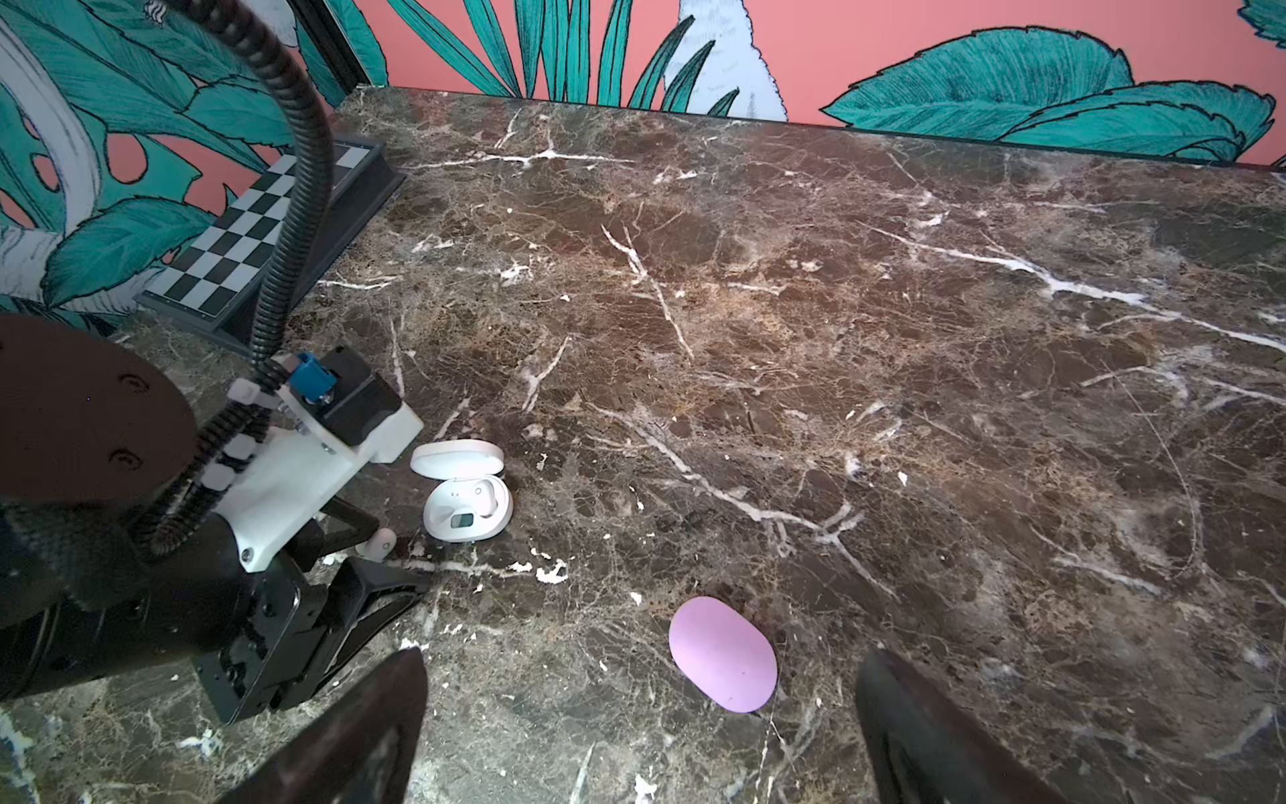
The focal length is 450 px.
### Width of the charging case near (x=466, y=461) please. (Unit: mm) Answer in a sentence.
A gripper closing on the charging case near (x=466, y=461) needs an opening of about 53 millimetres.

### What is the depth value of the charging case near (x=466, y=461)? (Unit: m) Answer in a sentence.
The charging case near (x=466, y=461) sits 0.299 metres from the camera.

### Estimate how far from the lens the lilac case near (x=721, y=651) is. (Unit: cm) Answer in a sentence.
From the lens, the lilac case near (x=721, y=651) is about 23.7 centimetres away.

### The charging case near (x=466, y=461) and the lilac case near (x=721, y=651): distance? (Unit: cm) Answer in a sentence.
In the real scene, the charging case near (x=466, y=461) and the lilac case near (x=721, y=651) are separated by 19.0 centimetres, point to point.

